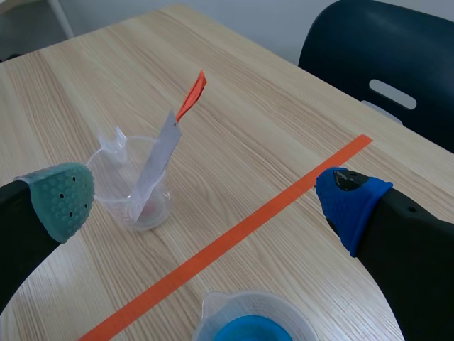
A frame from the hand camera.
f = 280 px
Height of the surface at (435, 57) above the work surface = 31 millimeters
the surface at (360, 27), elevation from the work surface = 38 millimeters
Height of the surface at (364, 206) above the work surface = 239 millimeters
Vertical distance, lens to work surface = 317 millimeters
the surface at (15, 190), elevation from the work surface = 256 millimeters
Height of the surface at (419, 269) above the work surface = 245 millimeters
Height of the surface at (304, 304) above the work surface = 0 millimeters
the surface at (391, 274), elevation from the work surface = 233 millimeters
